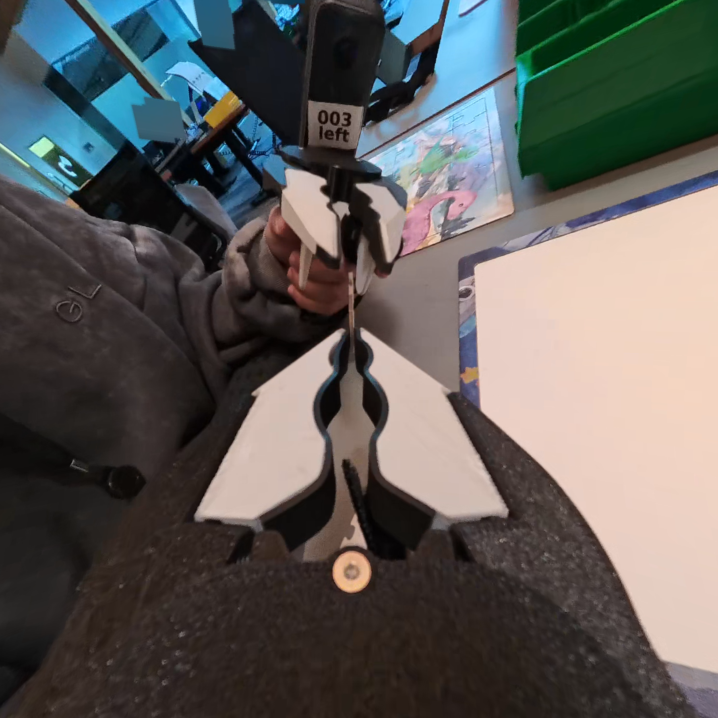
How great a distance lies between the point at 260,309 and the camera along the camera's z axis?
1.097ft

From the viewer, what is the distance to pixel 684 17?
0.20 metres

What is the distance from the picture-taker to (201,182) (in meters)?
3.96

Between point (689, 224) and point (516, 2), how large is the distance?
684mm

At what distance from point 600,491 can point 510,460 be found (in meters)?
0.14

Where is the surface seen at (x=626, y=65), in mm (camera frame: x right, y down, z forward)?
(179, -195, 222)

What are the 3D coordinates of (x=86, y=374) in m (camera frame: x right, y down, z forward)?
(-0.248, 0.014, 0.293)

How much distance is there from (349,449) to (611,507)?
176 millimetres

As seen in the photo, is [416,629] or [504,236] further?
[504,236]

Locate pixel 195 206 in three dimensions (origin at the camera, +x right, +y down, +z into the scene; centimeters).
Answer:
(-100.5, -93.2, 199.9)

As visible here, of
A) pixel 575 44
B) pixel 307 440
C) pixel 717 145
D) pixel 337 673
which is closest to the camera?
pixel 337 673

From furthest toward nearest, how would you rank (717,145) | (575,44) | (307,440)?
(575,44) > (717,145) > (307,440)

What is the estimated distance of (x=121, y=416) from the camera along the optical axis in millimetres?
312

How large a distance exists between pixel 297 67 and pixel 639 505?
150.4 cm

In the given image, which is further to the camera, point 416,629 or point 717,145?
point 717,145

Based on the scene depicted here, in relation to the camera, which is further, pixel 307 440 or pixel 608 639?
pixel 307 440

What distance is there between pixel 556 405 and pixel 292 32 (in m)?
4.94

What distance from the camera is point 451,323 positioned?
290mm

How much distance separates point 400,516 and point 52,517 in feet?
1.14

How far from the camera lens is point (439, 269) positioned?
337mm

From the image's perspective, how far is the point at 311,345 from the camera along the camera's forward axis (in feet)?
1.24

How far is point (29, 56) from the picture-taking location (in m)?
4.35

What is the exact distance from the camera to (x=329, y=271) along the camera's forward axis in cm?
24.9
